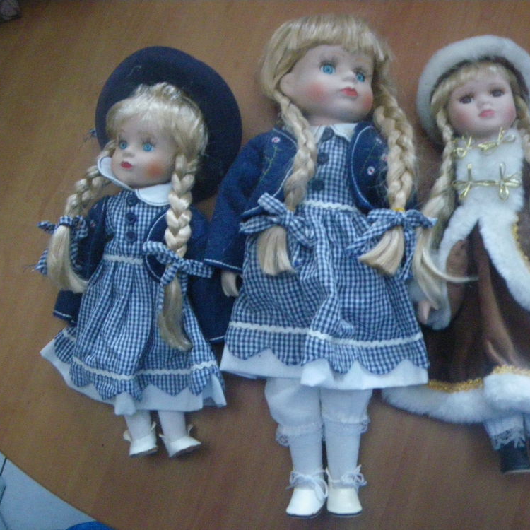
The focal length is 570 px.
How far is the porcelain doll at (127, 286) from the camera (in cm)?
48.1
